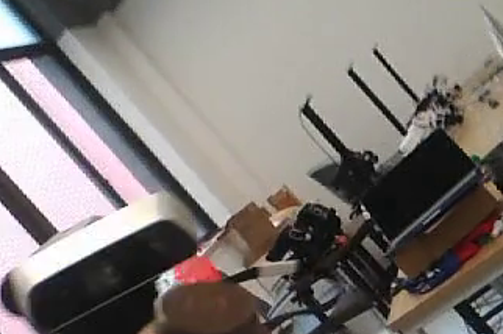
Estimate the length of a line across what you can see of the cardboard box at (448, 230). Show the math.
True size ≈ 29.1 cm
Edges: (399, 268), (495, 195)
Apparent size = sqrt((495 - 399)^2 + (268 - 195)^2) = 121 px
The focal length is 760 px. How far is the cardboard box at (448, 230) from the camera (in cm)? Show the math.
Depth = focal length * true size / apparent size = 760 * 29.1 / 121 = 182.8 cm
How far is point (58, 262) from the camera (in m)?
0.29
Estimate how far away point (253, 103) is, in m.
4.97
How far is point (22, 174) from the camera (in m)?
4.02
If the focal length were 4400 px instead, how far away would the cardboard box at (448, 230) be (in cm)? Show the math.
Depth = focal length * true size / apparent size = 4400 * 29.1 / 121 = 1058.2 cm
